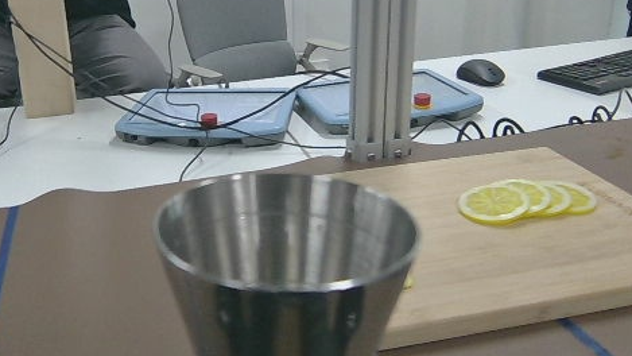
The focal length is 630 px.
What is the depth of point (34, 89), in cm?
121.6
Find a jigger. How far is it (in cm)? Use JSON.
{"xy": [286, 266], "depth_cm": 14.6}
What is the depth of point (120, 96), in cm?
131.1
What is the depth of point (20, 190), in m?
0.925
